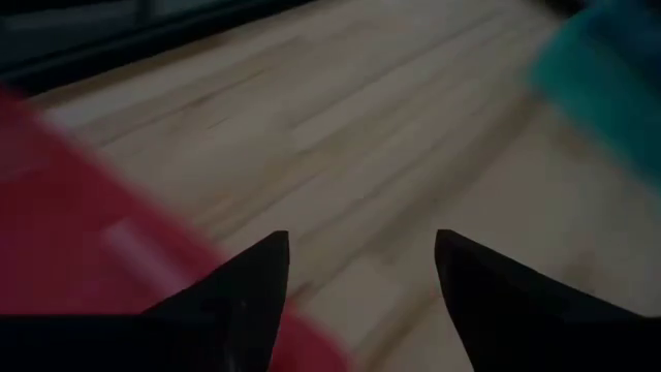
How much distance separates the camera from the point at <235, 229>? Reply in plain English.
Estimated at 9.7 inches.
Give me the range from the camera to the red tray seen at <62, 227>. Reply in plain English.
It's about 8.5 inches away.
The point at <129, 71> and the point at <262, 278>: which is further from the camera? Reply in plain English.
The point at <129, 71> is the farther one.
camera distance: the point at <272, 96> less than the point at <350, 221>? Return a boolean.
false
